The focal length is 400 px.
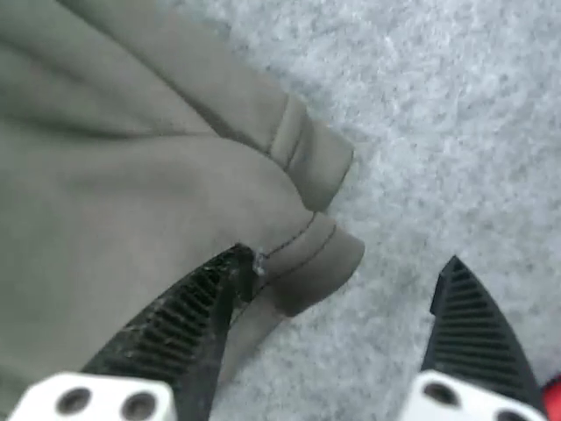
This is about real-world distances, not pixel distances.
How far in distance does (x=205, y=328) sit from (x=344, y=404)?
0.112 m

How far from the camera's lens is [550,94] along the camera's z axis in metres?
0.127

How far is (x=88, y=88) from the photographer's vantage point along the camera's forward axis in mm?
116

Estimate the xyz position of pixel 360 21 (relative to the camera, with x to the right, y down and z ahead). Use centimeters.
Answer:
(2.5, -5.5, 11.8)

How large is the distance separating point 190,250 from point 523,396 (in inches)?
3.90

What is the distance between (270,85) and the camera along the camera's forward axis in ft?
0.399

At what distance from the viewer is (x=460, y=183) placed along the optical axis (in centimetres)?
13.8

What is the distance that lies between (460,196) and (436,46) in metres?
0.051

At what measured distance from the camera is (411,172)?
5.37 inches

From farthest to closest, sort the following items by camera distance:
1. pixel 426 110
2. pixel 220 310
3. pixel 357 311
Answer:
pixel 357 311
pixel 426 110
pixel 220 310

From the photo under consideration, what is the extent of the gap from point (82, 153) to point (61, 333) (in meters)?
0.067

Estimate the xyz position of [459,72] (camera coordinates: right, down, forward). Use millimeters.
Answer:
(57, -41, 124)

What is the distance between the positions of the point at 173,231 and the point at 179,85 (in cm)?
4.7

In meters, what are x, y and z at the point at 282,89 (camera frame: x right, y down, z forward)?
(0.002, -0.036, 0.124)

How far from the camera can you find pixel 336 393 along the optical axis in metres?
0.175

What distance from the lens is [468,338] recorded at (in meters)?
0.090

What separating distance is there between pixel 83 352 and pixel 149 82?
0.325ft

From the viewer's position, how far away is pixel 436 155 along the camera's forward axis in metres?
0.134

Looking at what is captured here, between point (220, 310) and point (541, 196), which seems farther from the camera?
point (541, 196)

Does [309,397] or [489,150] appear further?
[309,397]

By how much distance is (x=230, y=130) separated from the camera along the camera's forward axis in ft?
0.401

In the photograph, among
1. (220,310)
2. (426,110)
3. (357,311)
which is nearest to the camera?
(220,310)

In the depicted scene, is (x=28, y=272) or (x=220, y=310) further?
(x=28, y=272)
